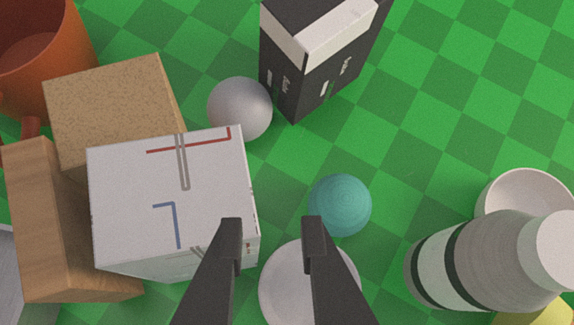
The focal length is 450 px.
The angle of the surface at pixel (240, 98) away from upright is 83°.
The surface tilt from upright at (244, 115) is 55°.
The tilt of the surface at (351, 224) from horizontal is 50°.
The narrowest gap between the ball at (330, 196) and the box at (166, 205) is 1.4in.
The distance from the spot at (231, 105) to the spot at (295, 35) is 2.6in.
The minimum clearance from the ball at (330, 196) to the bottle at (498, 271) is 1.4in.
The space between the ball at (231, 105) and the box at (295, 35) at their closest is 0.2in.
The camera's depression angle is 72°.
